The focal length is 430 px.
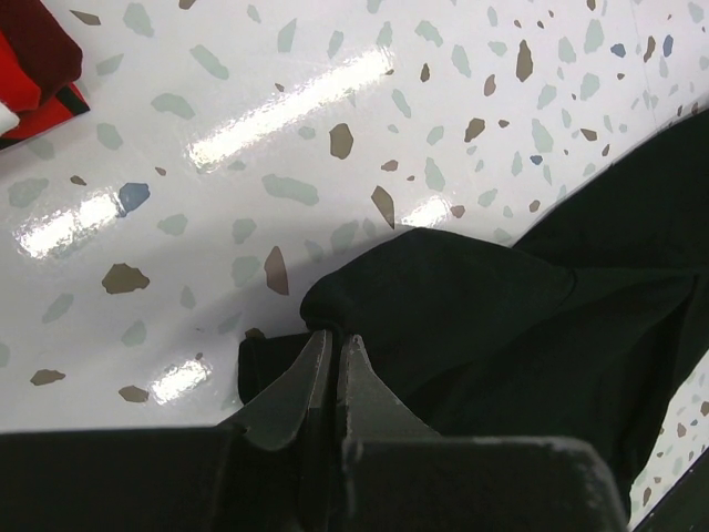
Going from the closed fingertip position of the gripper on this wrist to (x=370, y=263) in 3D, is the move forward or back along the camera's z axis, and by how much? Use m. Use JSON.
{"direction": "forward", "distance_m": 0.094}

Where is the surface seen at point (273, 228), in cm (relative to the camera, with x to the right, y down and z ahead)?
(-4.7, -2.2, 23.0)

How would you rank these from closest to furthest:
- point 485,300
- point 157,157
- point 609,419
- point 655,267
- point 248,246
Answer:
point 157,157, point 248,246, point 485,300, point 655,267, point 609,419

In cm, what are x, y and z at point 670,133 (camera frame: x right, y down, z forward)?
(24.9, -10.9, 34.3)

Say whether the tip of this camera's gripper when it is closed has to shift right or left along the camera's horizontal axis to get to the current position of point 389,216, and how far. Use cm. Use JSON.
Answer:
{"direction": "right", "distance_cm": 2.5}

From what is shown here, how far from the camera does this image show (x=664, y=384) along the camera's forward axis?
0.359 meters

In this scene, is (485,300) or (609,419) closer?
(485,300)

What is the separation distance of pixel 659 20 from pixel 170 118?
36.0cm

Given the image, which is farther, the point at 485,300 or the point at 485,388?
the point at 485,388

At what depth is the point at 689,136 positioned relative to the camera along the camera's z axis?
1.138 ft

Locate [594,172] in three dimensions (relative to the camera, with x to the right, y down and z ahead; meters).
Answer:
(0.175, -0.073, 0.322)

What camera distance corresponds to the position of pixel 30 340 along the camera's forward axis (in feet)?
0.632

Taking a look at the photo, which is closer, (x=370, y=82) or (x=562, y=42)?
(x=370, y=82)

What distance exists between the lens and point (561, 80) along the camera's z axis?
0.967ft

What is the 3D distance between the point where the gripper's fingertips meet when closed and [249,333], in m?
0.101

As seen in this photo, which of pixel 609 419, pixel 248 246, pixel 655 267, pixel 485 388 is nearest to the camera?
pixel 248 246

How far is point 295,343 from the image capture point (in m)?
0.239

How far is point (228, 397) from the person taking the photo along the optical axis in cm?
23.5

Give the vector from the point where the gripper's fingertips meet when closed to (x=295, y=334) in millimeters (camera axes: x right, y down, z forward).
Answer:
(-29, 12, 96)

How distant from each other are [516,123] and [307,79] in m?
0.145

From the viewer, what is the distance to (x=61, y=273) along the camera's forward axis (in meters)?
0.193

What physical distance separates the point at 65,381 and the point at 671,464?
533 mm

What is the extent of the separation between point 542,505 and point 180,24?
0.232 metres

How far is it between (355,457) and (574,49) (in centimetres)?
34.4

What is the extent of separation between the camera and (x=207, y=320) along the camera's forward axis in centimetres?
22.3

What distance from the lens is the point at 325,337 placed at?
13.7 cm

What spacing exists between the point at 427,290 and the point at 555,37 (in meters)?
0.197
